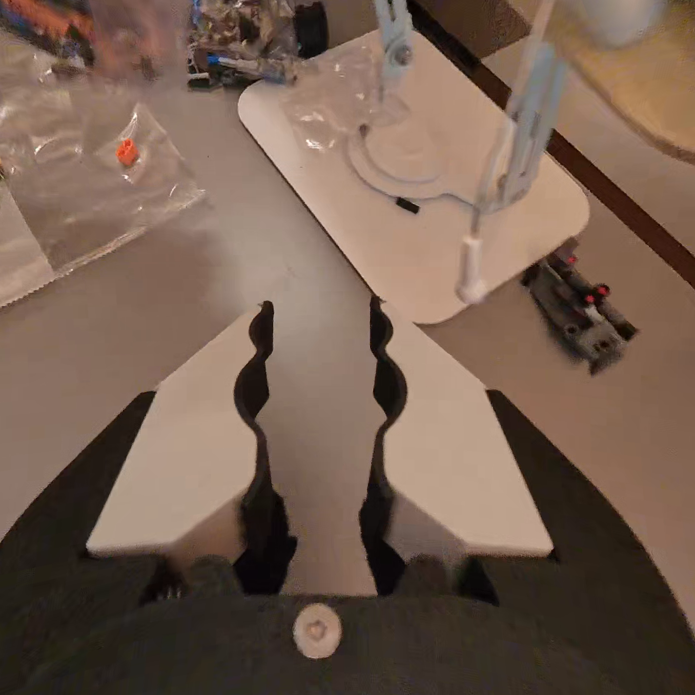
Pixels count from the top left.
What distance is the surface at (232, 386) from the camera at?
92 mm

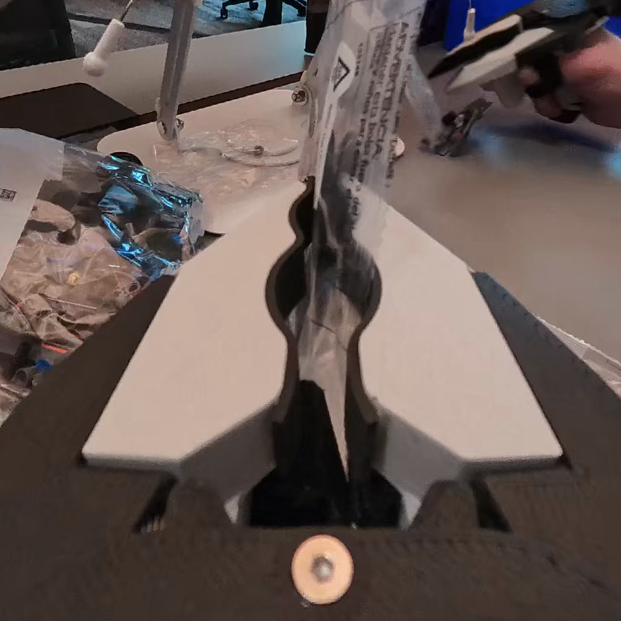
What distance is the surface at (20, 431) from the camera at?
72 mm

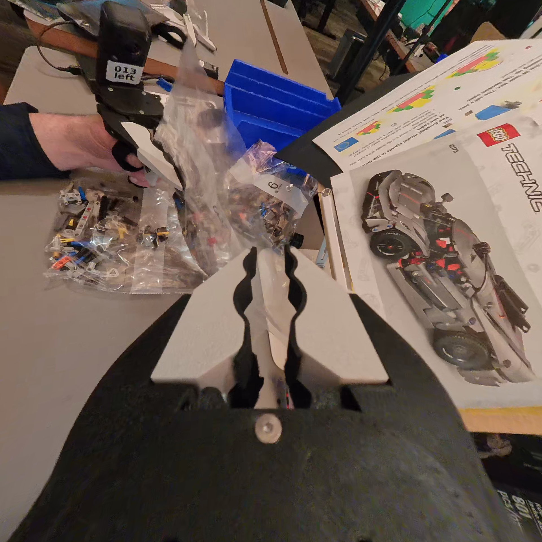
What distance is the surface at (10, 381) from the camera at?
253 mm

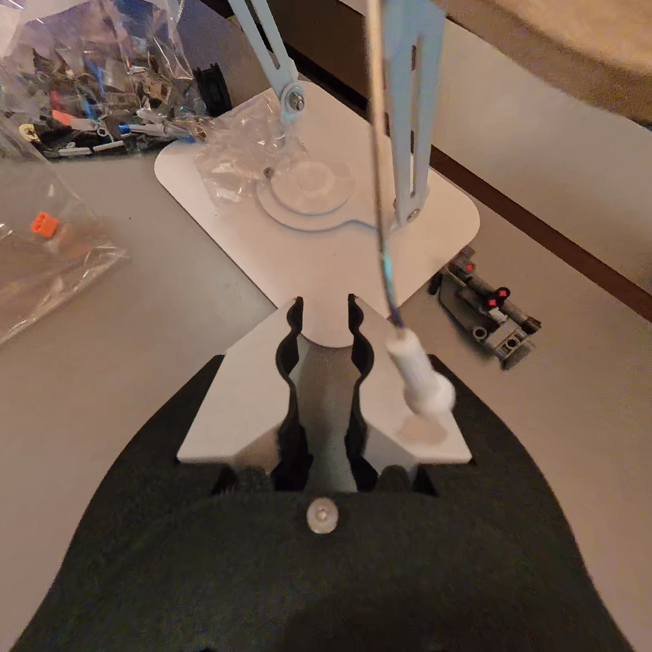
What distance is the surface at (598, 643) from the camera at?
39 mm

